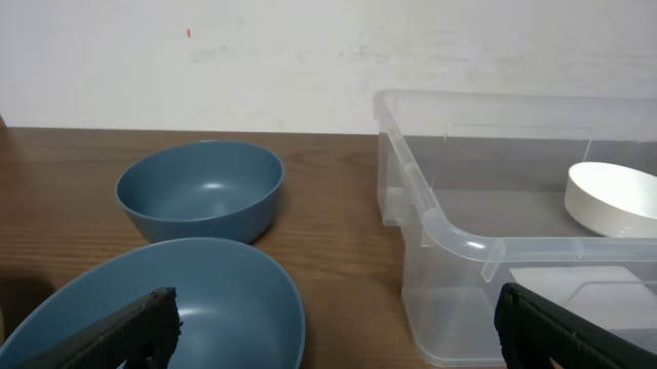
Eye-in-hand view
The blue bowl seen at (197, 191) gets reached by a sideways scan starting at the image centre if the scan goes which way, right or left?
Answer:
Left
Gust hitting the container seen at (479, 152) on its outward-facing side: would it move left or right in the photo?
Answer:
Left
